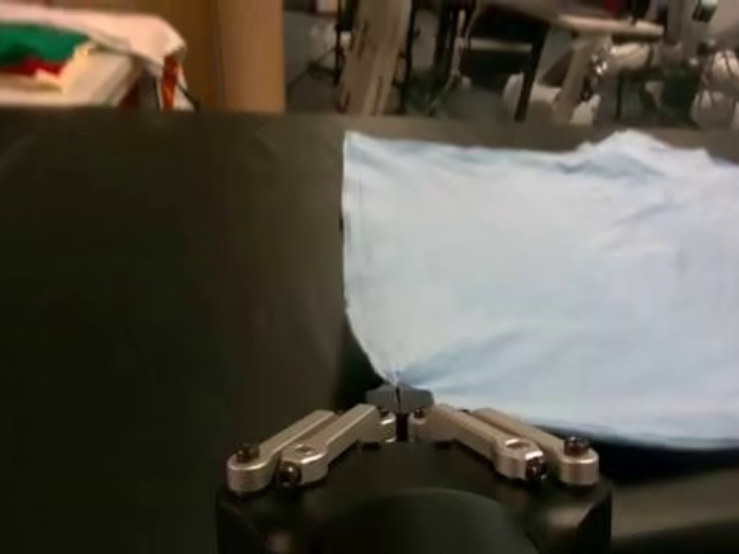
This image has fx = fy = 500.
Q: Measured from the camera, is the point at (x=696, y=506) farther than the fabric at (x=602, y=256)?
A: no
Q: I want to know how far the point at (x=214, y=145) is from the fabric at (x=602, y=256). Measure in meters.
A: 0.421 meters
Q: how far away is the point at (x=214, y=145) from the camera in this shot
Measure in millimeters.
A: 557 millimeters
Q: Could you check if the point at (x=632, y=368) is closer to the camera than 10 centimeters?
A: no
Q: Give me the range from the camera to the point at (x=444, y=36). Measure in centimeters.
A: 212.8 centimeters
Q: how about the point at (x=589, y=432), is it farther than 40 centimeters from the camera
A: no
